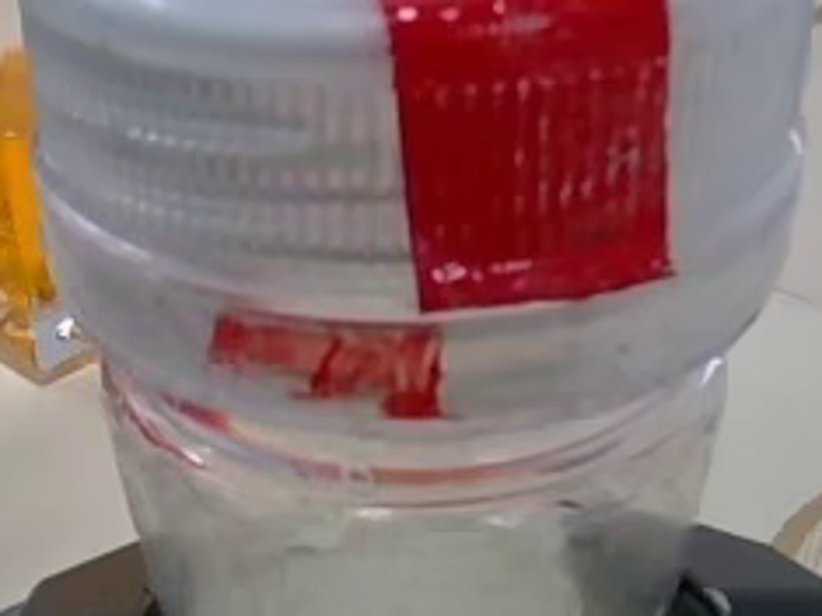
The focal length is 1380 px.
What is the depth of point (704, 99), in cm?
5.8
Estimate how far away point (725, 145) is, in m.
0.059
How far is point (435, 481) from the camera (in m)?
0.065
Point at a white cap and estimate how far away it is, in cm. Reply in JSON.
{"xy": [393, 26], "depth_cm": 5.3}
